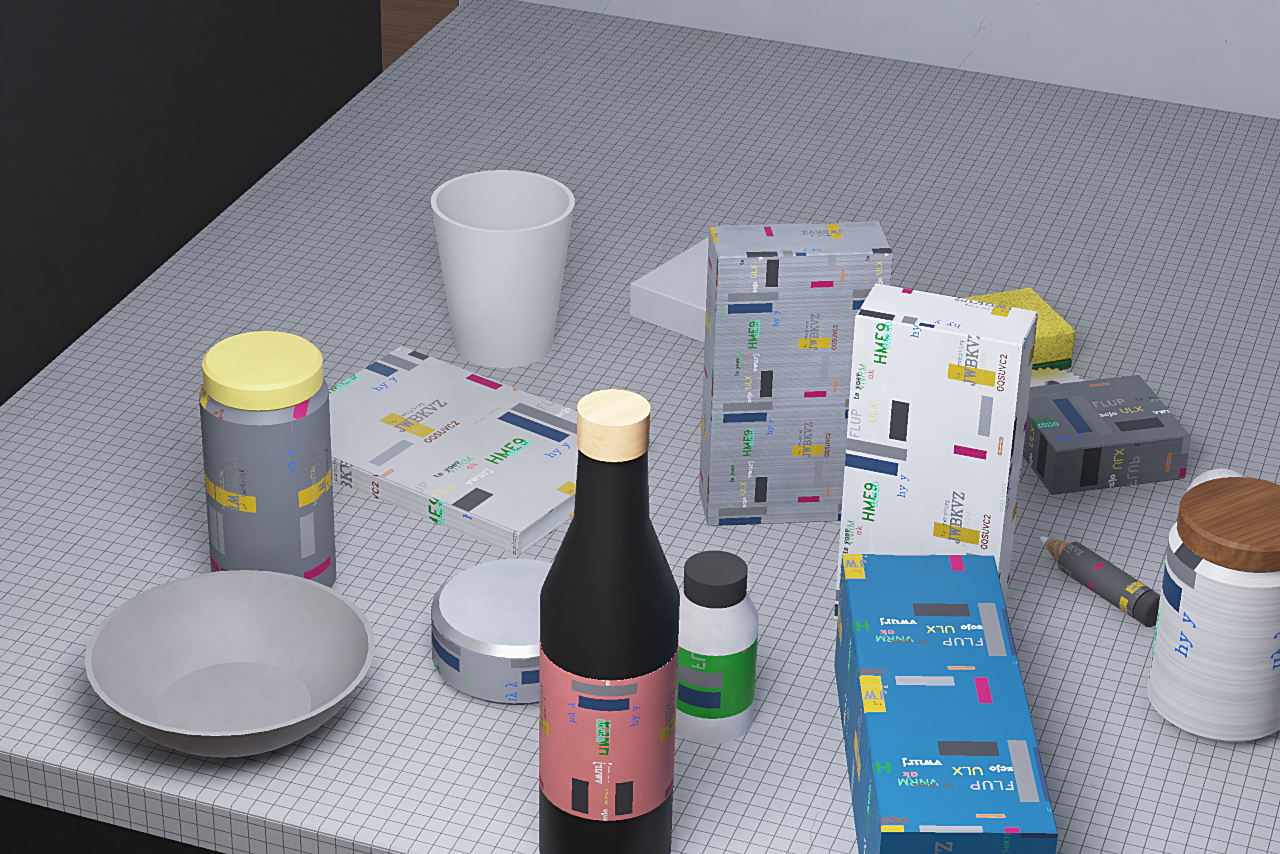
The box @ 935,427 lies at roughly 1.32 meters from the camera.
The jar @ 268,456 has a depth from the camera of 1.33 meters.
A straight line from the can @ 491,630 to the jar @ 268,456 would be 0.14 meters long.
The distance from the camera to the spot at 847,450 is 1.34 meters.
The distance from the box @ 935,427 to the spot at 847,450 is 0.05 meters.
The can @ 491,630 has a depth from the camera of 1.32 meters.
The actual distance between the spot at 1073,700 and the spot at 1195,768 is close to 0.07 meters.
